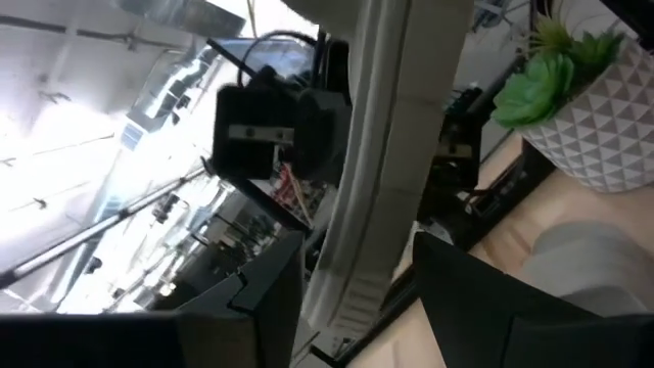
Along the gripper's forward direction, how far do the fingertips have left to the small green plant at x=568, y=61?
25.5 centimeters

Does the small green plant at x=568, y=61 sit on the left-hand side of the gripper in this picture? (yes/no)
no

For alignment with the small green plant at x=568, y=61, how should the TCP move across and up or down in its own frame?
right 22.7 centimeters and up 6.1 centimeters

